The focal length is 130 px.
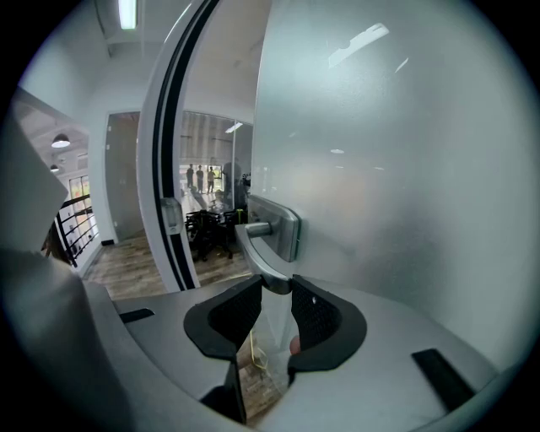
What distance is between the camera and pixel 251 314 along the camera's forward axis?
82 millimetres

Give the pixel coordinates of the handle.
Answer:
[251,252]

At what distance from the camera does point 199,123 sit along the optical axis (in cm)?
180.5

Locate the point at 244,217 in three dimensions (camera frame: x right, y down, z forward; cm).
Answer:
(-49.4, 6.1, 212.8)

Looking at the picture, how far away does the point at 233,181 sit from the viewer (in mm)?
2491

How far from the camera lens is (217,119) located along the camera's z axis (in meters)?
1.960

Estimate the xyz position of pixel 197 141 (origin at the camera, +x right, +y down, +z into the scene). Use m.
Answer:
(-1.355, -1.287, 1.886)

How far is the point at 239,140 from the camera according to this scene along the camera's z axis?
234.0 centimetres

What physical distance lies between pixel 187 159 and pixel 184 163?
0.311 feet

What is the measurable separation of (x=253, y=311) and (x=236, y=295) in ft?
0.084

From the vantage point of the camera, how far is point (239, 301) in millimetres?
74

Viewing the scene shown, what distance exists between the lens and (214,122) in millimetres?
1956

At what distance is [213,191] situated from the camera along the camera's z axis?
2.304 metres
